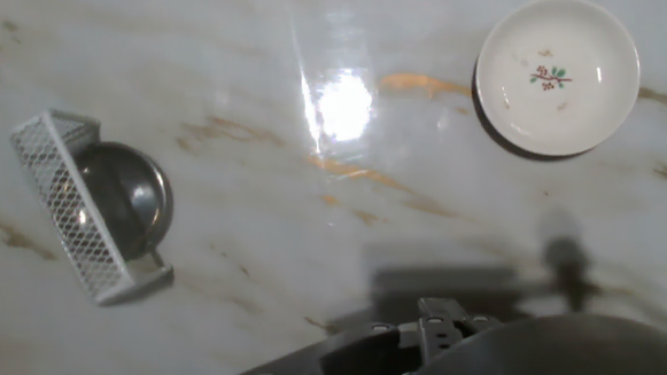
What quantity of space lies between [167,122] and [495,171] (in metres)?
0.23

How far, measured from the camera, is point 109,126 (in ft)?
1.19

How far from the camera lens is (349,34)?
354mm

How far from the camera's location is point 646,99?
344 millimetres

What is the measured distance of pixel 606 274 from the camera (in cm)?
34.6

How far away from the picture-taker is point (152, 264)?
14.20 inches

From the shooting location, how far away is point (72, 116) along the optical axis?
332mm

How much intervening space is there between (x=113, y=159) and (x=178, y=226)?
62 mm

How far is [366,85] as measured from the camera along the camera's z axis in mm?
354

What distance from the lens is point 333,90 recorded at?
355 millimetres

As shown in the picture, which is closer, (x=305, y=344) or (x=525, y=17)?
(x=525, y=17)

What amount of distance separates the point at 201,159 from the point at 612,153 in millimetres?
278

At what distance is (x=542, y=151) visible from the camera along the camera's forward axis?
0.33 meters

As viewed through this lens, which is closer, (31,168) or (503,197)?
(31,168)

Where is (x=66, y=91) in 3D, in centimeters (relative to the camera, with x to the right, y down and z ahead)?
(-18.3, -6.6, 36.4)

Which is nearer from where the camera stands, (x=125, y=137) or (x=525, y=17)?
(x=525, y=17)

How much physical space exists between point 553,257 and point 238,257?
0.705ft

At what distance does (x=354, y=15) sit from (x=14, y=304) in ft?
1.01

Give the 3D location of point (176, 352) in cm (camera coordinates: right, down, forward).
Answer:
(-10.8, 11.4, 36.1)

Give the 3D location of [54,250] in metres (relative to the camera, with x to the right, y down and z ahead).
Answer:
(-0.192, 0.044, 0.365)

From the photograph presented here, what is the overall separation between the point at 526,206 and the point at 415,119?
0.10 metres
